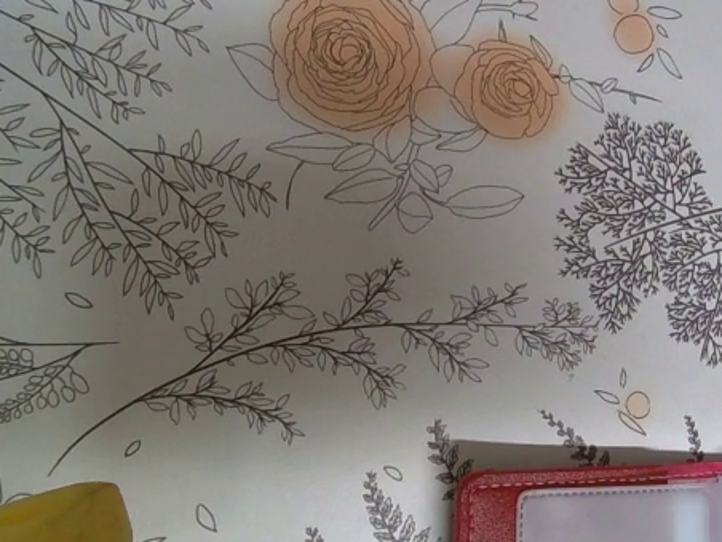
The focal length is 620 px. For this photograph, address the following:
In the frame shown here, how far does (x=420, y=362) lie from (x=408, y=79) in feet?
0.231

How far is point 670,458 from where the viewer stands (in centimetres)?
15.9

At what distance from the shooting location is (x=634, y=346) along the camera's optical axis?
16.0 centimetres

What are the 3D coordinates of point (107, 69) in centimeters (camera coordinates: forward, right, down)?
(14.5, -5.6, -4.5)

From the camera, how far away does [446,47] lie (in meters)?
0.158

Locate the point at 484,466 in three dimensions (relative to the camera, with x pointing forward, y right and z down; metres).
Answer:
(0.152, 0.031, 0.048)

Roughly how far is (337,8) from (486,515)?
12.8 cm

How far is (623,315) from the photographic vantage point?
160mm

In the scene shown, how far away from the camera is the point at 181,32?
5.82 inches

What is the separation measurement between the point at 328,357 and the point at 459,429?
0.037 m

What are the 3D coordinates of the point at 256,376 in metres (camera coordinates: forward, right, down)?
(0.144, -0.023, 0.024)

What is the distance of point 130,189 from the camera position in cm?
14.4

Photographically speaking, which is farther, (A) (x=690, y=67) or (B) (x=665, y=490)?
(A) (x=690, y=67)

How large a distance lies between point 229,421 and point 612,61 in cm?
13.6

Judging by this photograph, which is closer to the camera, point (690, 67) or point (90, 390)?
point (90, 390)

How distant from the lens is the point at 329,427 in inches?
5.75

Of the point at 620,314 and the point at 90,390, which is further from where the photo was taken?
the point at 620,314

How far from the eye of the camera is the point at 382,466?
14.7cm

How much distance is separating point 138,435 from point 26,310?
0.116 ft

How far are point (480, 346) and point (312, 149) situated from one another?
6.3 cm

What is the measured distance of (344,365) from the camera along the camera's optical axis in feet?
0.485
